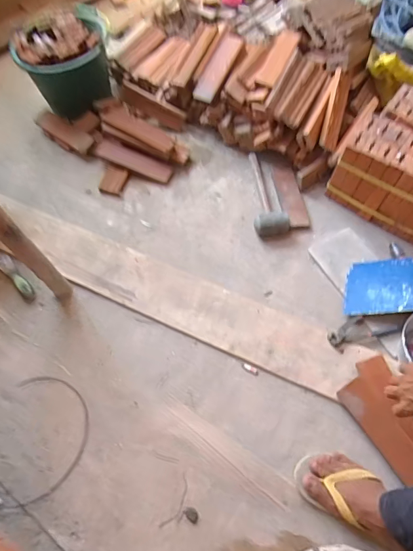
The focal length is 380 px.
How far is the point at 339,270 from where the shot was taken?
1029mm

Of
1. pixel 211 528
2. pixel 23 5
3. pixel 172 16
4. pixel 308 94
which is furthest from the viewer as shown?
pixel 23 5

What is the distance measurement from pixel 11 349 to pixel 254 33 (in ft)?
3.85

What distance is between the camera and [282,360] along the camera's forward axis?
917 mm

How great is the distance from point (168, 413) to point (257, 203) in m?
0.62

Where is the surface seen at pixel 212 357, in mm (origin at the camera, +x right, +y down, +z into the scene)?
(13, 190, 920)

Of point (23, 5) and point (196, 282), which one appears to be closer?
point (196, 282)

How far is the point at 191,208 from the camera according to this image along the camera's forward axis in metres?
1.12

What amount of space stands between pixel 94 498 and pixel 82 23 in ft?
4.19

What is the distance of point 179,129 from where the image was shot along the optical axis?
1269mm

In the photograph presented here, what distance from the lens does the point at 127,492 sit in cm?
82.4

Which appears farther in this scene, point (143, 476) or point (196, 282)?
point (196, 282)

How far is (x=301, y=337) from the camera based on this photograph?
93.5cm

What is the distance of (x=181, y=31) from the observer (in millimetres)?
1312

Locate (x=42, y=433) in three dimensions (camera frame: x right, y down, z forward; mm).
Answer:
(-355, 339, 863)

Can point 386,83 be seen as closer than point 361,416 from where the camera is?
No

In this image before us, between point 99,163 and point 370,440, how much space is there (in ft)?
3.38

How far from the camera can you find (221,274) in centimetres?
102.6

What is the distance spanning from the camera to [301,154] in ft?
3.65

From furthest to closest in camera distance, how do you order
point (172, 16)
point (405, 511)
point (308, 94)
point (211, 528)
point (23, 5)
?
point (23, 5) > point (172, 16) > point (308, 94) > point (211, 528) > point (405, 511)

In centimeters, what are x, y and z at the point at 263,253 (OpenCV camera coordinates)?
(15.7, -6.3, 105.8)

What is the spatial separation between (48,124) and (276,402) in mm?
1070

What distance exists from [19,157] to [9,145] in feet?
0.21
